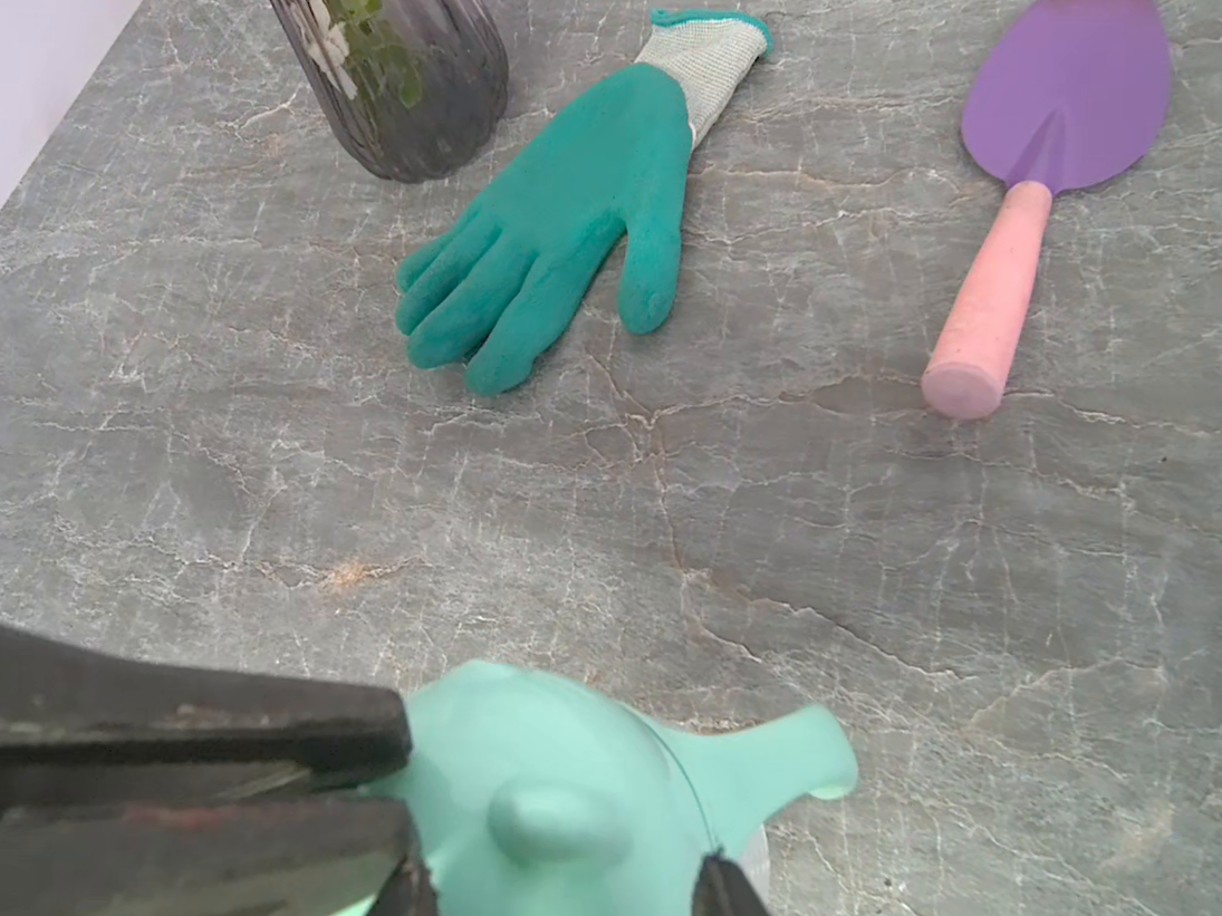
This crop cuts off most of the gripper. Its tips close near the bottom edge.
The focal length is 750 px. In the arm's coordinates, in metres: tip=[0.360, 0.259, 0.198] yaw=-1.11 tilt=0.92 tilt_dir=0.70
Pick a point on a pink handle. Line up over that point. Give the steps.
Pink handle: at (973, 352)
Spot straight below the gripper: (726, 873)
Error right in the image ~ 0.099 m
Error up in the image ~ 0.151 m
Image right, in the arm's axes = (cos(yaw), sin(yaw)) = (cos(-1.11), sin(-1.11)) = (0.445, -0.896)
Image up, in the arm's axes = (-sin(yaw), cos(yaw)) = (0.896, 0.445)
Move = error right * image right + error up * image up = 0.099 * (0.445, -0.896) + 0.151 * (0.896, 0.445) = (0.179, -0.022) m
New position = tip + move = (0.360, 0.259) + (0.179, -0.022) = (0.539, 0.237) m
Distance to move = sqrt(0.179**2 + (-0.022)**2) = 0.180 m
Lined up before moving (within 0.02 m)? 0.180 >= 0.02, so no
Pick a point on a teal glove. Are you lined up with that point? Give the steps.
Teal glove: at (498, 282)
Spot straight below the gripper: (726, 873)
Error right in the image ~ -0.085 m
Error up in the image ~ 0.234 m
Image right, in the arm's axes = (cos(yaw), sin(yaw)) = (cos(-1.11), sin(-1.11)) = (0.445, -0.896)
Image up, in the arm's axes = (-sin(yaw), cos(yaw)) = (0.896, 0.445)
Move = error right * image right + error up * image up = -0.085 * (0.445, -0.896) + 0.234 * (0.896, 0.445) = (0.172, 0.180) m
New position = tip + move = (0.360, 0.259) + (0.172, 0.180) = (0.532, 0.439) m
Distance to move = sqrt(0.172**2 + 0.180**2) = 0.249 m
Lined up (within 0.02 m)? 0.249 >= 0.02, so no
